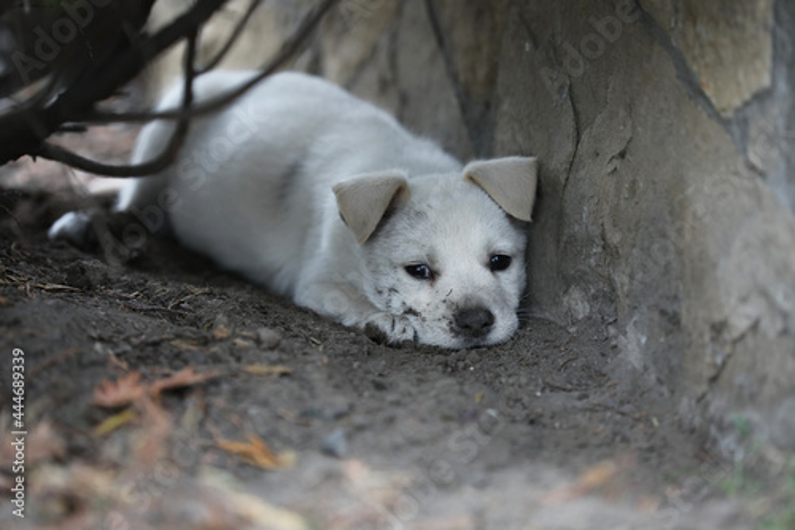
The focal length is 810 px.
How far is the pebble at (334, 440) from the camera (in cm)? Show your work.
Endpoints: (337, 427), (337, 457)
Real size ≈ 9.6 cm
Size in pixels = 457 − 427 = 30 px
Distance = focal length × real size / size in pixels = 810 × 9.6 / 30 = 259.2 cm
